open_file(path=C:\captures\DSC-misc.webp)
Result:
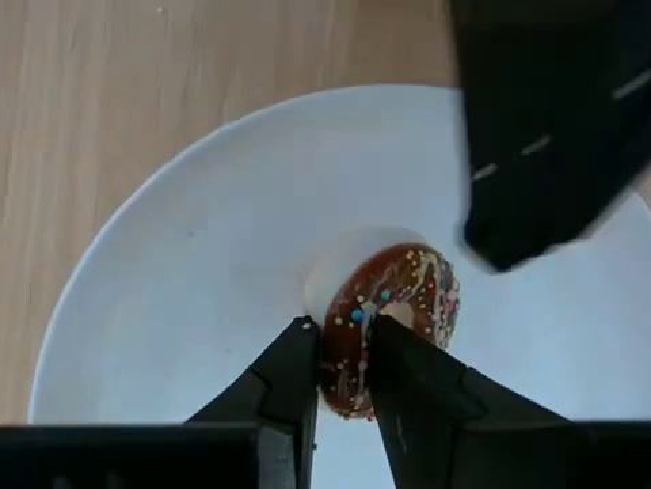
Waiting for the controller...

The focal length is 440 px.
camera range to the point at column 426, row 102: 12.6 centimetres.
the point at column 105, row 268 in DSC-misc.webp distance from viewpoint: 11.3 centimetres.
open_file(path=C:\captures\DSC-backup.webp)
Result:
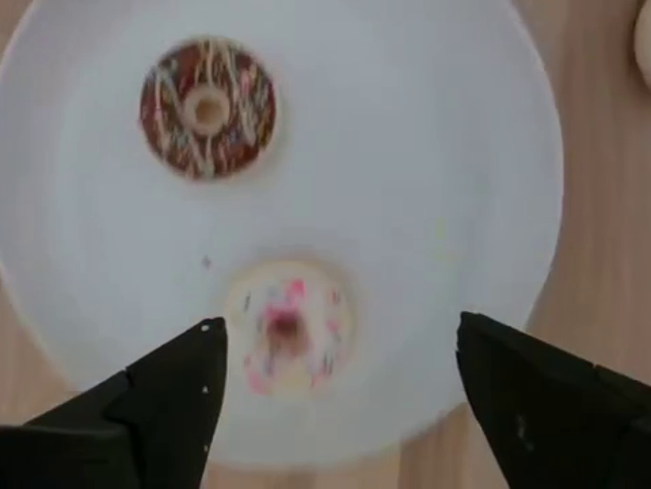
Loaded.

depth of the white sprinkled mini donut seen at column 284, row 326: 16.2 centimetres.
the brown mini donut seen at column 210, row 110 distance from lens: 14.4 centimetres.
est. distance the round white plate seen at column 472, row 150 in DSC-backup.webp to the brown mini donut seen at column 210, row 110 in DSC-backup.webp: 9.3 centimetres.
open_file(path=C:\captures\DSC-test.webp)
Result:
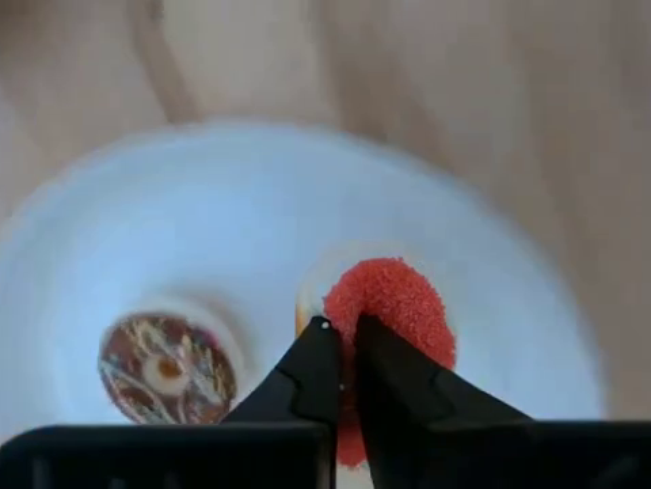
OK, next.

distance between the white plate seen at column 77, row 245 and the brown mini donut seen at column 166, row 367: 4.9 centimetres.
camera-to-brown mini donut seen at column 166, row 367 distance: 14.1 centimetres.
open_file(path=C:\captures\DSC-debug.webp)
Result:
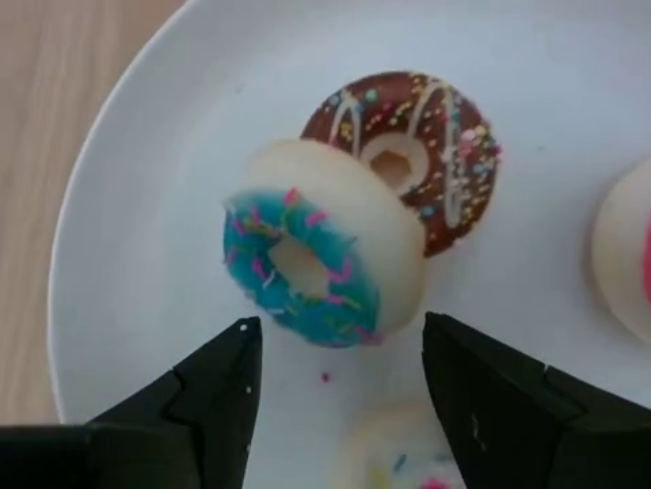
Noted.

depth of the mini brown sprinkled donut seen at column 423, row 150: 10.0 centimetres.
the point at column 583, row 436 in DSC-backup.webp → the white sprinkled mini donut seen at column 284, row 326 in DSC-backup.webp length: 10.9 centimetres.
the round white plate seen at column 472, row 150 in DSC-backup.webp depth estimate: 16.1 centimetres.
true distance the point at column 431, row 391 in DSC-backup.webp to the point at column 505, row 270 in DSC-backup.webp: 5.7 centimetres.
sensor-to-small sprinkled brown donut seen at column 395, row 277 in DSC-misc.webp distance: 10.5 centimetres.
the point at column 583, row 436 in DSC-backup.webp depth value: 6.7 centimetres.
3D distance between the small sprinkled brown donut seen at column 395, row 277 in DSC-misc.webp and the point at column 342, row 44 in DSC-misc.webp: 7.7 centimetres.
